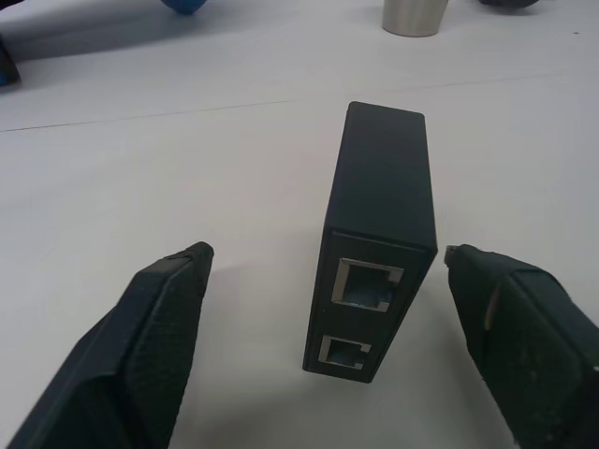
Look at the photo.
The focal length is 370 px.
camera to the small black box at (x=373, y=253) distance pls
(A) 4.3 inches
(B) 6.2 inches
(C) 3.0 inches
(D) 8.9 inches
(C) 3.0 inches
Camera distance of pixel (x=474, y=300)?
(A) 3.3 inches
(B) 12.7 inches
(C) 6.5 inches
(A) 3.3 inches
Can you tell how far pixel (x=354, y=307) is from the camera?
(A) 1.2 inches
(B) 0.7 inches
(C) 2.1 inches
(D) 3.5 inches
(D) 3.5 inches
